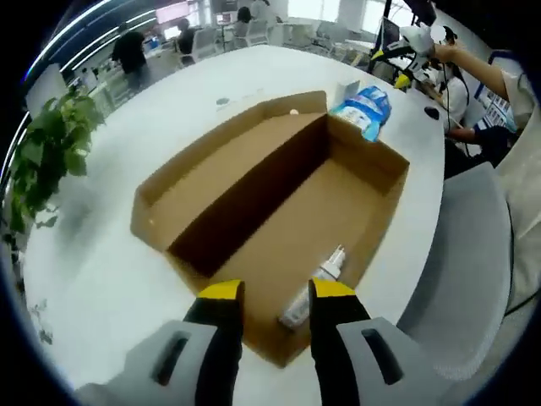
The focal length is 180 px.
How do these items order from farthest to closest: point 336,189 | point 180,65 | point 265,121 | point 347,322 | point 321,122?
point 180,65, point 265,121, point 336,189, point 321,122, point 347,322

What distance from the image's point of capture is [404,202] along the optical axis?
27.4 cm

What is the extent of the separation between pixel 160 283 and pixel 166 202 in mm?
123

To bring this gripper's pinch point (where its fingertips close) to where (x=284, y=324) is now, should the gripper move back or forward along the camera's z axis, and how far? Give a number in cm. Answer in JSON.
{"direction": "forward", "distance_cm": 4.2}

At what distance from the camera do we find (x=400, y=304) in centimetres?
18.9

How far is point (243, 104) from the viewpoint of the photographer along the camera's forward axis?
411mm

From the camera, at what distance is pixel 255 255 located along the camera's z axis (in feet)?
0.75

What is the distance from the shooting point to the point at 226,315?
2.64 inches

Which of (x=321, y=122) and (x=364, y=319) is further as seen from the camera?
(x=321, y=122)

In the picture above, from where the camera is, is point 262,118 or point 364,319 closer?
point 364,319

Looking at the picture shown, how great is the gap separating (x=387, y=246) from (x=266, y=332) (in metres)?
0.21

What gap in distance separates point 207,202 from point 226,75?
1.998 feet

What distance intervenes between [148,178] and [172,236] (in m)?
0.15

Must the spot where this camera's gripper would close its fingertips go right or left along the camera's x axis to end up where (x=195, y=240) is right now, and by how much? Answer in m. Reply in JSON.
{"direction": "left", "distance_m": 0.084}

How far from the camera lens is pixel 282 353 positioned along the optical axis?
13.0 centimetres

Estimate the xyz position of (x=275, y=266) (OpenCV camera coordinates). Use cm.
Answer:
(-0.1, 8.4, 22.3)

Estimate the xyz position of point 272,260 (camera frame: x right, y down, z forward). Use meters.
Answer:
(-0.006, 0.077, 0.227)

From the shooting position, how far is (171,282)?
206 millimetres

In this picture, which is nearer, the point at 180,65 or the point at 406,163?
the point at 406,163

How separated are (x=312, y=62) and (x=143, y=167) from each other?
0.80 m

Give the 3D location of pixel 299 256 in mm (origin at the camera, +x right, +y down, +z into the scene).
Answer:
(30, 73, 229)

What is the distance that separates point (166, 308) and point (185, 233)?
0.14m

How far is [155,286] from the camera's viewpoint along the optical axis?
0.655 feet

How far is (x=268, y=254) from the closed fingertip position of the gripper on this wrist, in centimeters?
10.9

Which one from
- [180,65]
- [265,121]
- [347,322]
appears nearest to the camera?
[347,322]

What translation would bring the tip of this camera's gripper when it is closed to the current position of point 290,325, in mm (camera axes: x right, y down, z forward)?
(17, 86, 40)

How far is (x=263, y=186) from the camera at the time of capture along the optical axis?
22.9 centimetres
